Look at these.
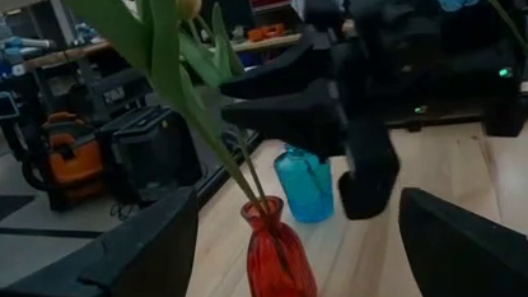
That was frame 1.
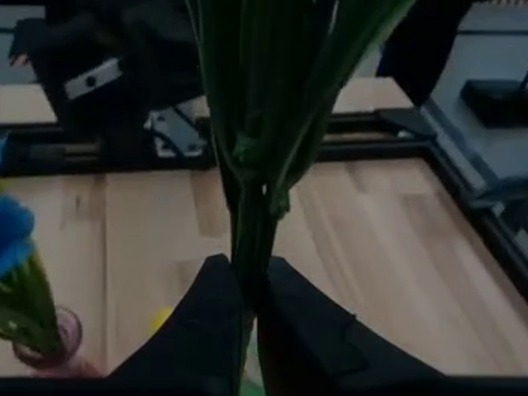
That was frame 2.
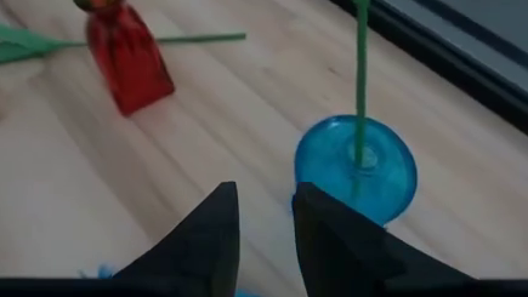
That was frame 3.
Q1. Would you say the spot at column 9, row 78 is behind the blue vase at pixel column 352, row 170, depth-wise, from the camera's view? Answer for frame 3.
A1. Yes.

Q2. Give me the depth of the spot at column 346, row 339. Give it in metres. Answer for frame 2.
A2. 0.07 m.

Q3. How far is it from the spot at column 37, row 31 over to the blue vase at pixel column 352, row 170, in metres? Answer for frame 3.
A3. Roughly 0.33 m in a straight line.

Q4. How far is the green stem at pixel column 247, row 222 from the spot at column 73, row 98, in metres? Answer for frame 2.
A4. 0.20 m

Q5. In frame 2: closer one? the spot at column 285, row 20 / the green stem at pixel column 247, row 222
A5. The spot at column 285, row 20 is closer to the camera.

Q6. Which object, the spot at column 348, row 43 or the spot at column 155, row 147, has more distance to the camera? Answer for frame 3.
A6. The spot at column 348, row 43 is further.

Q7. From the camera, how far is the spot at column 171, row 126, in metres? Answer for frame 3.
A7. Roughly 0.32 m.

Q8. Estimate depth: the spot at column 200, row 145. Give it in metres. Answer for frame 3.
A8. Estimated at 0.32 m.

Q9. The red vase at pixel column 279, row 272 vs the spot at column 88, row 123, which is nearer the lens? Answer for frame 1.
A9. The nearer one is the red vase at pixel column 279, row 272.

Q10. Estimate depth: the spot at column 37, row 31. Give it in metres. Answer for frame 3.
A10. It's roughly 0.36 m from the lens.

